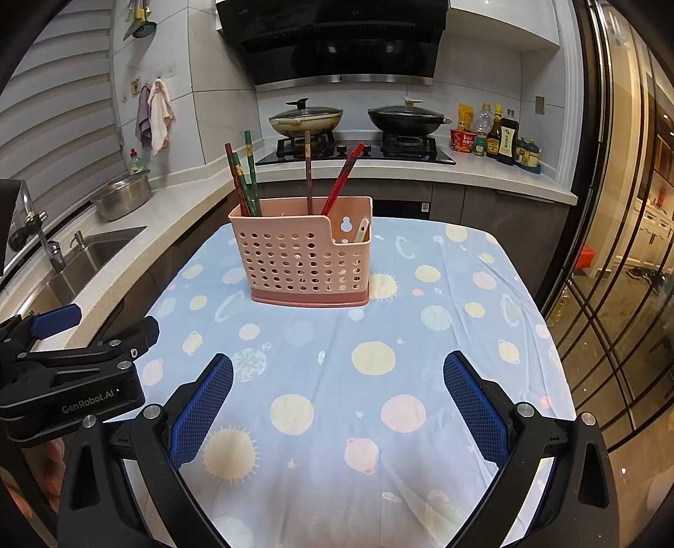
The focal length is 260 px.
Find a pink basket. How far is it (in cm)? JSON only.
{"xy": [293, 256], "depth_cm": 33.4}
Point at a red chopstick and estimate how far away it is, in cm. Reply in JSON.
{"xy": [357, 151], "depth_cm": 28.7}
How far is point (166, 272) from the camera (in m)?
0.540
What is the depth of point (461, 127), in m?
1.052
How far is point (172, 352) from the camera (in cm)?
31.5
